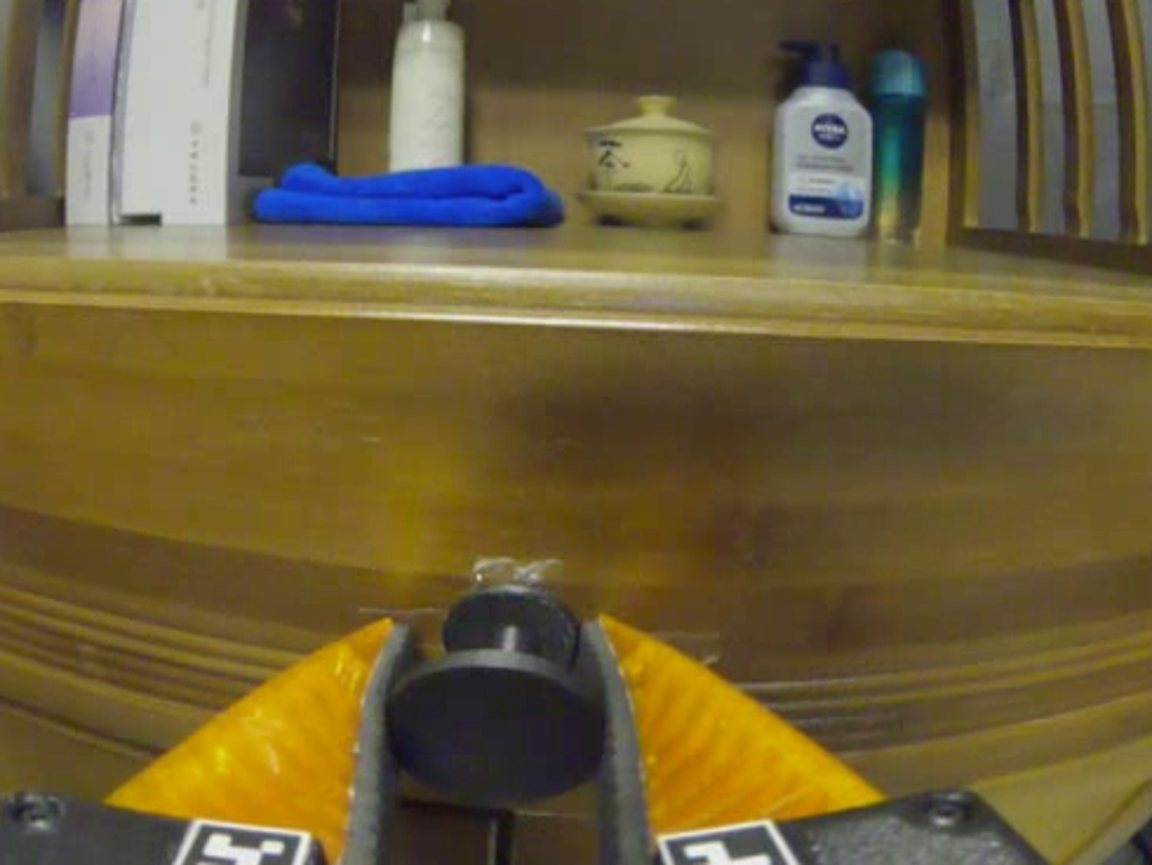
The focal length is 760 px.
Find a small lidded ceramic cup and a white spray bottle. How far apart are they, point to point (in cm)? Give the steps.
Small lidded ceramic cup: pixel (650, 158), depth ≈ 39.0 cm
White spray bottle: pixel (424, 64), depth ≈ 42.3 cm
Offset in the image plane ≈ 14.7 cm
Depth offset = 42.3 - 39.0 = 3.3 cm
Distance = √(offset in the image plane² + depth offset²) = √(14.7² + 3.3²) = 15.1 cm
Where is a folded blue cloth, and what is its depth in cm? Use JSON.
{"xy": [405, 196], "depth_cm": 34.1}
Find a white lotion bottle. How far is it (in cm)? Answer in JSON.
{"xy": [821, 139], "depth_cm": 41.4}
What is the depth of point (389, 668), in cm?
12.2
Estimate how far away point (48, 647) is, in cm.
15.6
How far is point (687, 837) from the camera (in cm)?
6.5
